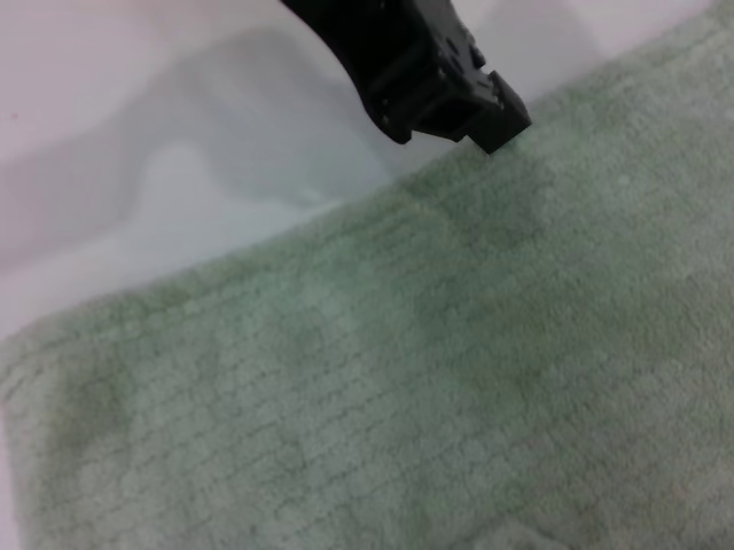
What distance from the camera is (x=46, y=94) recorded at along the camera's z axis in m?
0.320

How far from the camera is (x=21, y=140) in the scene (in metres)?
0.308

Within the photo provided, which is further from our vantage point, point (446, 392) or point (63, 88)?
point (63, 88)

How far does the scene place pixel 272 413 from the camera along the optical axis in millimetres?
240

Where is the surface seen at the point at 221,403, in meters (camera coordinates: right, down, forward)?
(-0.053, 0.044, 0.242)

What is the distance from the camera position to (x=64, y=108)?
1.036 ft

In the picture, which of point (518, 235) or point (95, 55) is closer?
point (518, 235)

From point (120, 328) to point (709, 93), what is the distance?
0.839 ft

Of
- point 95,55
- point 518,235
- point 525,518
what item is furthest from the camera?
point 95,55

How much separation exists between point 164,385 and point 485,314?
0.117 m

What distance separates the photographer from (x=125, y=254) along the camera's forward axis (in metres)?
0.275

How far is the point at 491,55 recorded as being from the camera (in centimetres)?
31.6

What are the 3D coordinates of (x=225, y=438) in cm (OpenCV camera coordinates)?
(-5.0, 5.5, 23.6)

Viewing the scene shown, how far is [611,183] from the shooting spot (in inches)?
10.97

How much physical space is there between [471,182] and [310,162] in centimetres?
6.8

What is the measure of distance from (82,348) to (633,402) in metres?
0.190

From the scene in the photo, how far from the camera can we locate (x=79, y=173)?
297mm

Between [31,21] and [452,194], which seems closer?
[452,194]

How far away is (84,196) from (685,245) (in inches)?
9.44

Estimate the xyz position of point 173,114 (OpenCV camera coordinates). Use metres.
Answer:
(-0.089, -0.072, 0.310)

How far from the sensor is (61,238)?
0.922ft

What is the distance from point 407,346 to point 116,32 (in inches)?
8.52

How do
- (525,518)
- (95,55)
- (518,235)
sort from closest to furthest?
(525,518), (518,235), (95,55)
